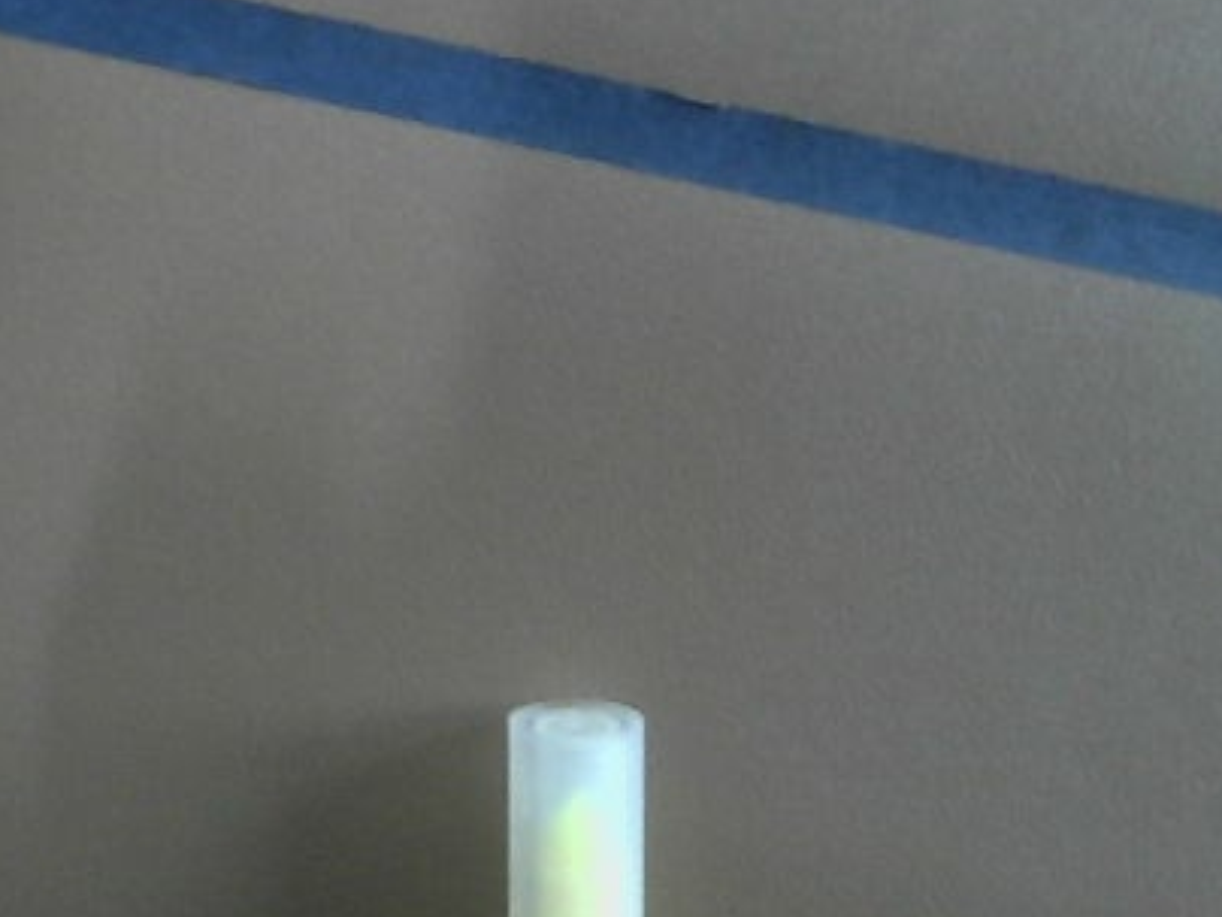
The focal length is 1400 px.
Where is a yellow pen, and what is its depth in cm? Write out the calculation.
Position in the image: (579, 861)
Endpoints: (509, 871), (642, 871)
Apparent size = 642 − 509 = 133 px
Actual size ≈ 1.6 cm
Distance from the camera = focal length × actual size ÷ apparent size = 1400 × 1.6 ÷ 133 = 16.8 cm
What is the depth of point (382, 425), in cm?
16.8
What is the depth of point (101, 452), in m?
0.168
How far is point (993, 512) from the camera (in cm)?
17.1
